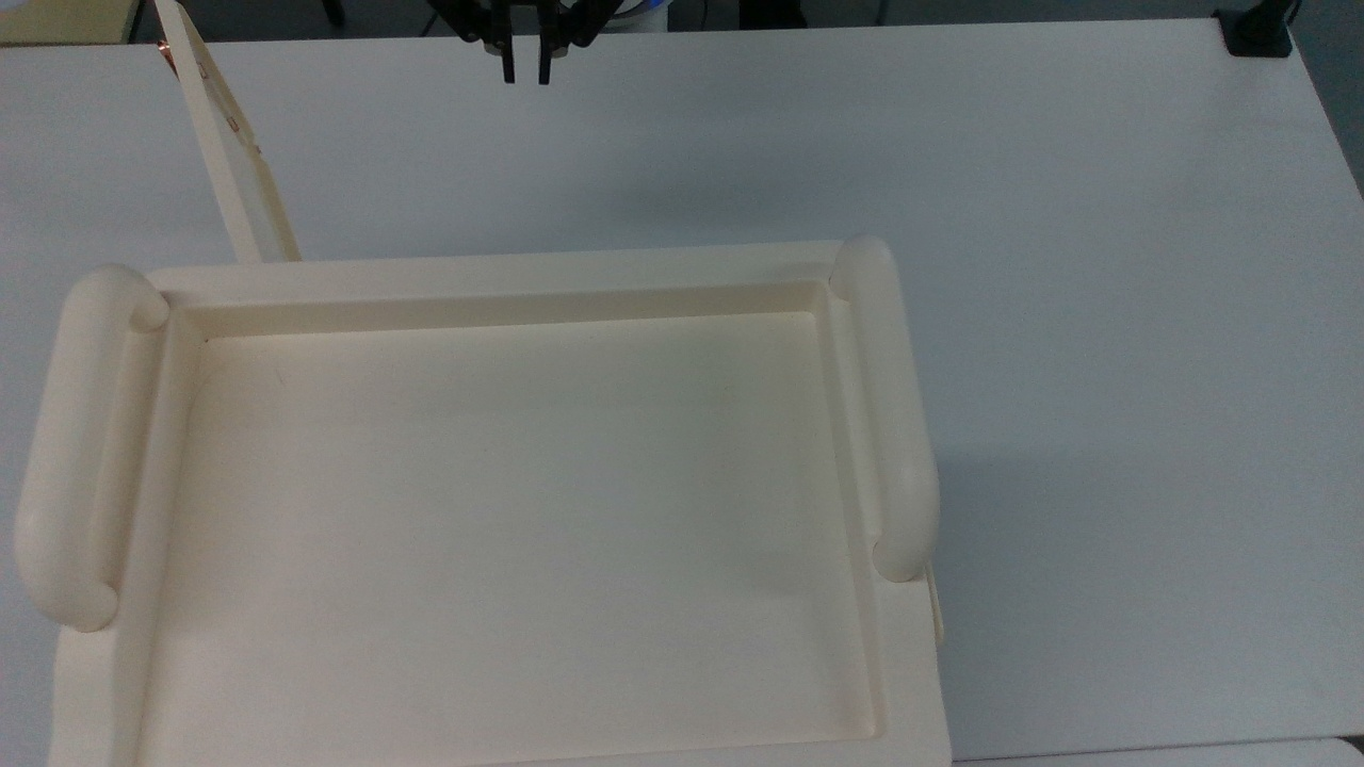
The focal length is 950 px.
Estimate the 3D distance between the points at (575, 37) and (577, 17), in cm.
1.5
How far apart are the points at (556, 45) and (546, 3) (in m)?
0.043
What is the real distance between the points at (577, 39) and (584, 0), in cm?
2.5
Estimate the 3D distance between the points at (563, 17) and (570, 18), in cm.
0.6
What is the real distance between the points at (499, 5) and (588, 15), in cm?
5.8
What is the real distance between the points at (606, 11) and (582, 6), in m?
0.030
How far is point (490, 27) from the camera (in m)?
0.627
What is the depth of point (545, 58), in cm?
65.8
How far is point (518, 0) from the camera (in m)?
0.608
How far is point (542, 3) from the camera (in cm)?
60.3
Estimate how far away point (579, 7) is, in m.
0.642
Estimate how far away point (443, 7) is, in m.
0.609
